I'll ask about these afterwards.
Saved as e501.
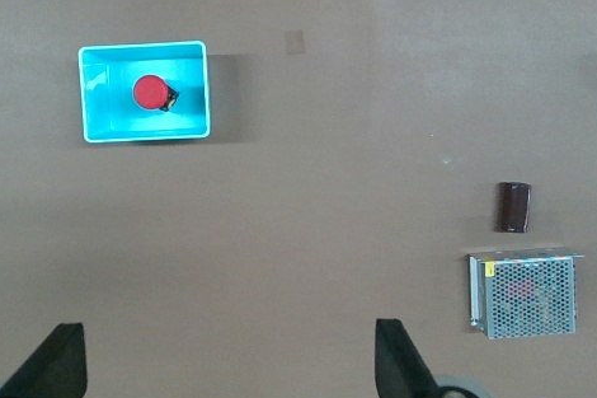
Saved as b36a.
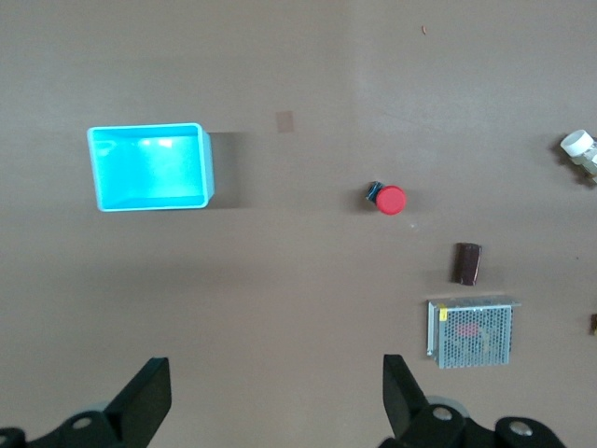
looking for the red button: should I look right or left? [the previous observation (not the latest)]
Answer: left
